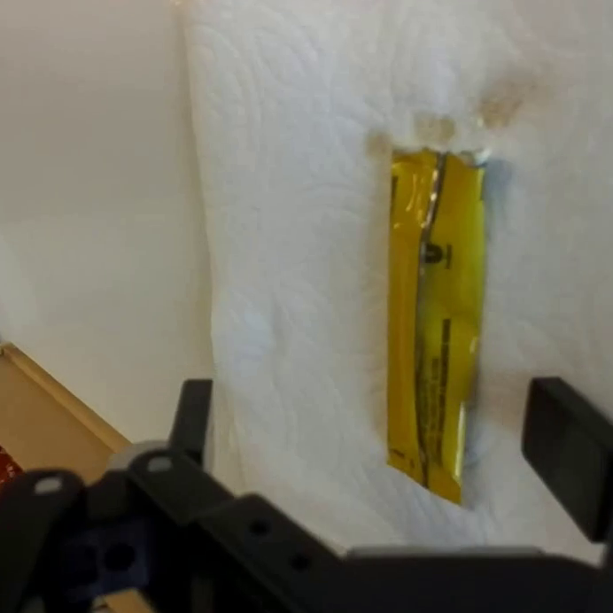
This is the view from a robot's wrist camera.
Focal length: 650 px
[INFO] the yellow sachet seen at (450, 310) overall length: 94 millimeters.
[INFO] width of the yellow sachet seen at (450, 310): 25 millimeters.
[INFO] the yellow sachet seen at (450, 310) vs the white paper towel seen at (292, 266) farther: The white paper towel.
